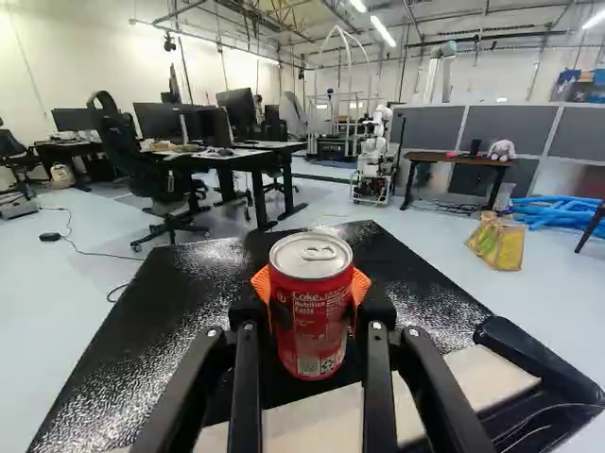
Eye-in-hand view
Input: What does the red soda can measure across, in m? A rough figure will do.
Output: 0.05 metres
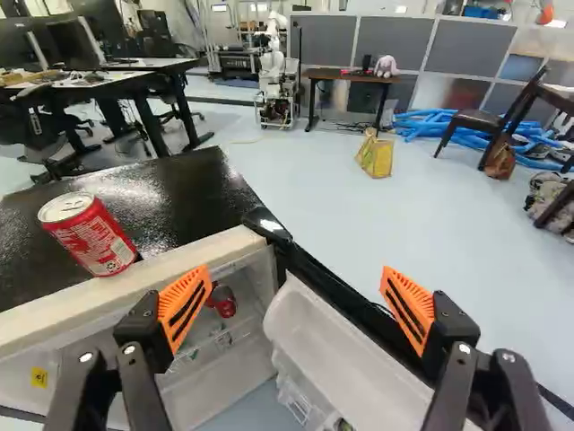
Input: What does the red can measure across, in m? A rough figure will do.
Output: 0.06 metres
